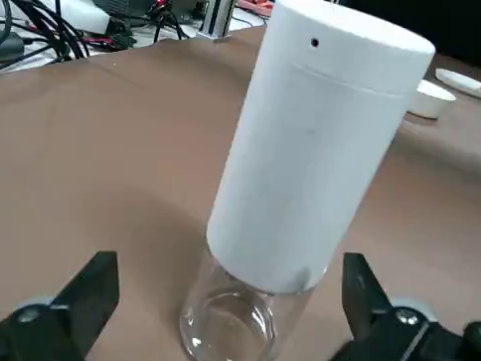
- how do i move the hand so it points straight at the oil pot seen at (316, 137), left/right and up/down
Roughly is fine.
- Right 3 centimeters; up 5 centimeters.
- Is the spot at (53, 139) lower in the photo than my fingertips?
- No.
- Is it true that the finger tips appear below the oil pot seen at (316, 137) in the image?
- Yes.
